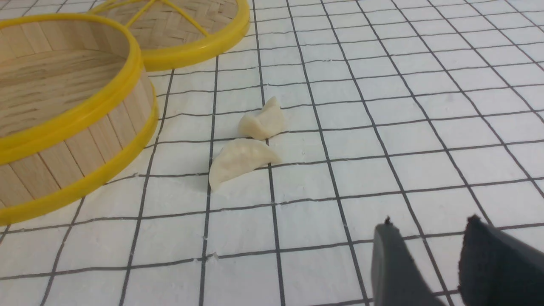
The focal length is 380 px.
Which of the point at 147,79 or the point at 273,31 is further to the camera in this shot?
the point at 273,31

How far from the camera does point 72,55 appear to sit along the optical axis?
0.408 metres

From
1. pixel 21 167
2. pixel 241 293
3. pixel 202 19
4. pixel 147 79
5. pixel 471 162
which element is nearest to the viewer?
pixel 241 293

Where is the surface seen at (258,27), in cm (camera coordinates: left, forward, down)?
(2.8, 49.7, -17.0)

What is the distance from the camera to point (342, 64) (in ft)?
1.375

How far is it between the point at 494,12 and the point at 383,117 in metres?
0.269

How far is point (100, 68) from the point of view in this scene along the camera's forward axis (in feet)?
1.267

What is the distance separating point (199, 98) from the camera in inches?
15.20

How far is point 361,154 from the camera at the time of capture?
1.031 feet

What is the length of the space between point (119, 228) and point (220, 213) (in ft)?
0.234

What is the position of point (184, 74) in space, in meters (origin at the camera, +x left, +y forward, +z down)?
(0.105, 0.421, -0.094)

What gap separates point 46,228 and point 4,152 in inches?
2.43

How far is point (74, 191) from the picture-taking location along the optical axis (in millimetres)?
290

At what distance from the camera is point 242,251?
0.253 metres

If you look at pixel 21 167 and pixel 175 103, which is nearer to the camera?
pixel 21 167

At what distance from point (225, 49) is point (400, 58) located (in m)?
0.198

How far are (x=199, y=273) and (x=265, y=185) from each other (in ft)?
0.274

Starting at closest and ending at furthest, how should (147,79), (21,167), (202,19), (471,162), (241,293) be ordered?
1. (241,293)
2. (21,167)
3. (471,162)
4. (147,79)
5. (202,19)

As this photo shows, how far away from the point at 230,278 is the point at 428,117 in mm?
223

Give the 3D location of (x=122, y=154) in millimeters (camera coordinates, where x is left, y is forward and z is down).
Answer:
(128, 313, -4)

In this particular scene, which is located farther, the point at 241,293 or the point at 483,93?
the point at 483,93

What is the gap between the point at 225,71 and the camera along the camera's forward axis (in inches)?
16.66

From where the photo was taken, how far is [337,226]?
10.37 inches
